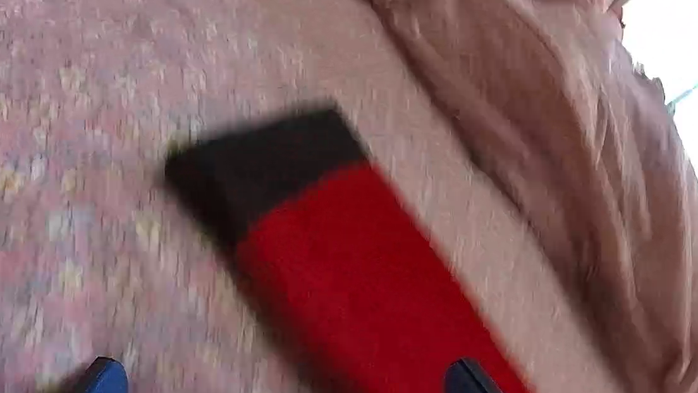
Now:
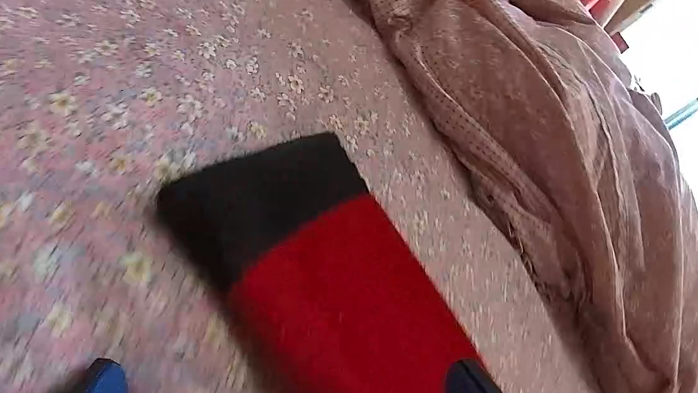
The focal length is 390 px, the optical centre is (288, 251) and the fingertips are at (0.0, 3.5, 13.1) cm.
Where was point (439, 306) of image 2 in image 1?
[444, 280]
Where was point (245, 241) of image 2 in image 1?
[250, 202]
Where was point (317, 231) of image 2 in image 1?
[321, 196]
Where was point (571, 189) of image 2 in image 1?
[574, 161]
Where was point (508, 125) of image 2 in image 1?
[508, 98]
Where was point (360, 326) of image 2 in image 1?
[367, 294]
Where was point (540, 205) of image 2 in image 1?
[543, 176]
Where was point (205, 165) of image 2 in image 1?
[211, 131]
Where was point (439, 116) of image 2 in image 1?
[439, 89]
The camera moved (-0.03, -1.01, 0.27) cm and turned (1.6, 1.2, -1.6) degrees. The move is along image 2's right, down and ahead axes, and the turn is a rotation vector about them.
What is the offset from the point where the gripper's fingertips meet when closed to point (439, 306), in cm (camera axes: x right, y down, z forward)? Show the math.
Match in image 1: (444, 280)
Lens distortion: too large to triangulate
Depth by eye ≈ 17.4 cm
Right of the camera ≈ 7.2 cm
Down from the camera ≈ 2.6 cm
From the fingertips = (right, down, depth) − fingertips = (7.2, 2.6, 17.4) − (0.0, 3.5, 13.1) = (7.2, -0.9, 4.3) cm
Is that point where the fingertips would close? no
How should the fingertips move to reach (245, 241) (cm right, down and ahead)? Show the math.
Match in image 1: (250, 202)
Lens distortion: small
Corrected for the turn = (250, 202) rotated by (-1.6, -1.2, 1.6) degrees = (243, 212)
Shift in y = 212 − 241 = -29 px
Pixels from centre = 212 − 251 = -39 px
Depth = (focal length × move down − pixels from centre × move ahead) / shift = (390 × (-1.01) − (-39) × 0.27) / (-29) = (-393.9 − (-10.53)) / (-29) = -383.37 / (-29) = 13.2 cm
Right of the camera = (x − centre x) × depth / focal length = (245 − 288) × 13.2 / 390 = -1.5 cm
Down from the camera = (y − centre y) × depth / focal length = (241 − 251) × 13.2 / 390 = -0.3 cm
From the fingertips = (right, down, depth) − fingertips = (-1.5, -0.3, 13.2) − (0.0, 3.5, 13.1) = (-1.5, -3.8, 0.1) cm
Is that point where the fingertips would close? no
